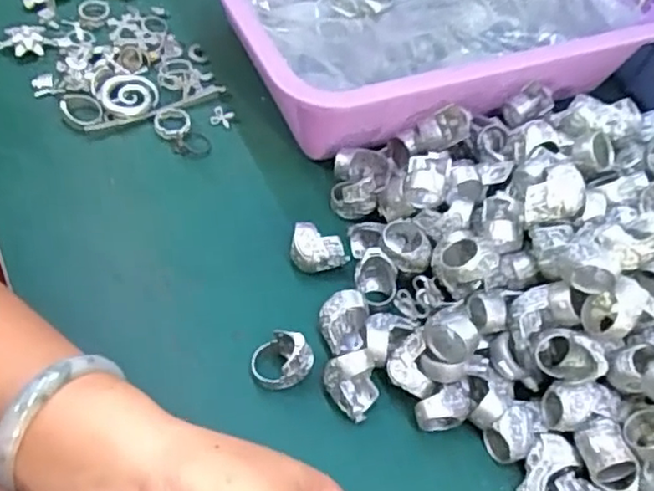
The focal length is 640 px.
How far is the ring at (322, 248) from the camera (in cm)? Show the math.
Edge pixels: (289, 256), (348, 256)
Real size ≈ 3.5 cm
Apparent size = 348 − 289 = 59 px
Depth = focal length × real size ÷ apparent size = 640 × 3.5 ÷ 59 = 38.0 cm
